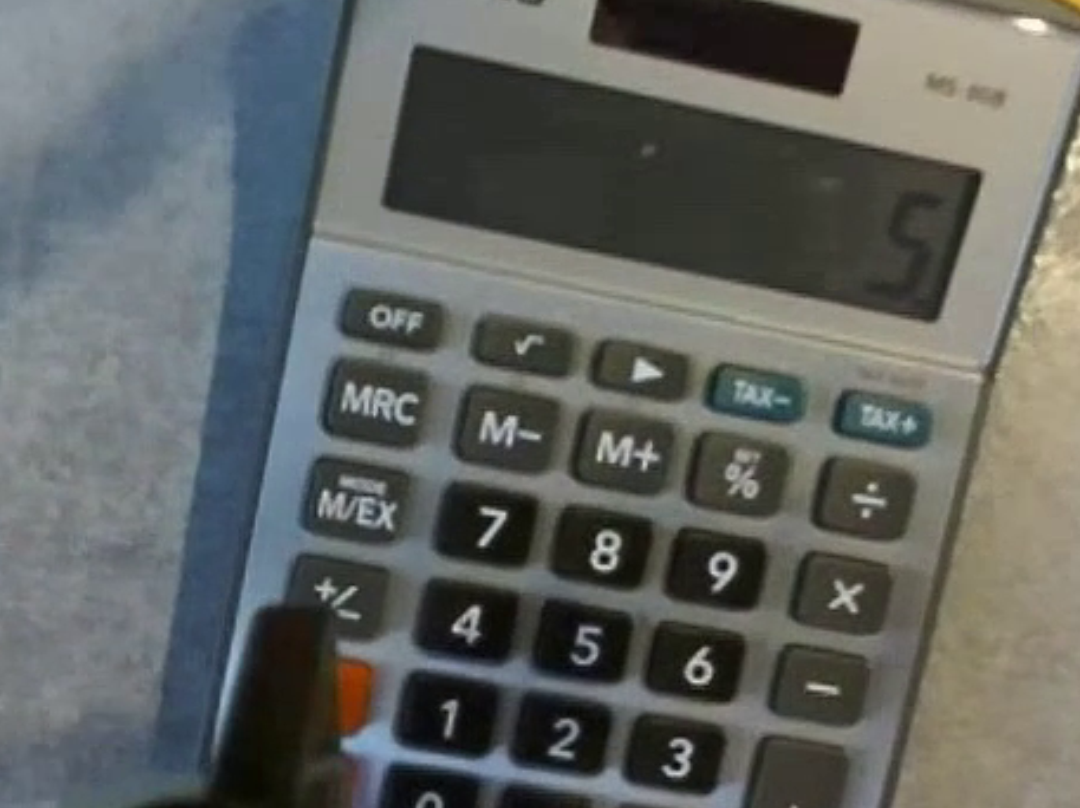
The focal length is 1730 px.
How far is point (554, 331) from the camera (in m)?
0.245
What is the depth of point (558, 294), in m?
0.244
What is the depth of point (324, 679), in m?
0.142
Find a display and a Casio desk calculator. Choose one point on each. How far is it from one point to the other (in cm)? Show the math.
Display: at (565, 161), depth ≈ 24.1 cm
Casio desk calculator: at (691, 138), depth ≈ 24.1 cm
Gap across the image ≈ 1.8 cm
Depth gap = 24.1 - 24.1 = 0.0 cm
Straight-line distance = √(gap across the image² + depth gap²) = √(1.8² + 0.0²) = 1.8 cm
